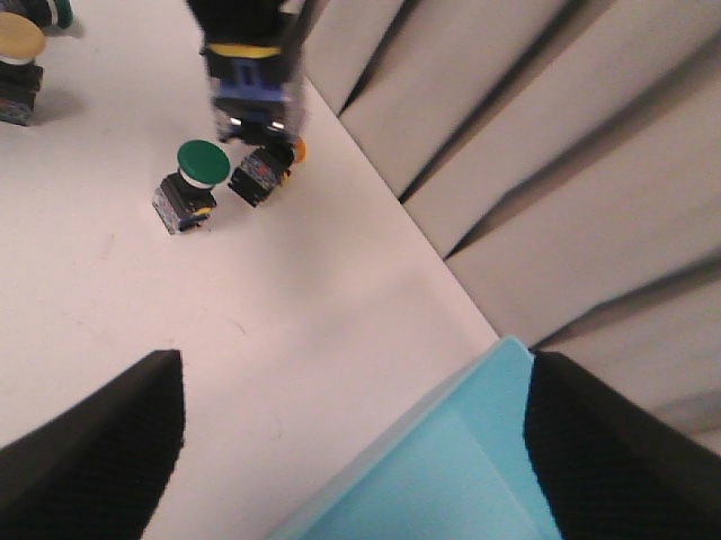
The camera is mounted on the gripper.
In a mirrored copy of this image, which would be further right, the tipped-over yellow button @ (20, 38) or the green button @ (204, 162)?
the tipped-over yellow button
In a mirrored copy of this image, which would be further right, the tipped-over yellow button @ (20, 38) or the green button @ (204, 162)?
the tipped-over yellow button
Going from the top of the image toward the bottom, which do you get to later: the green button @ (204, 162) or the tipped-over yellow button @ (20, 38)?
the green button
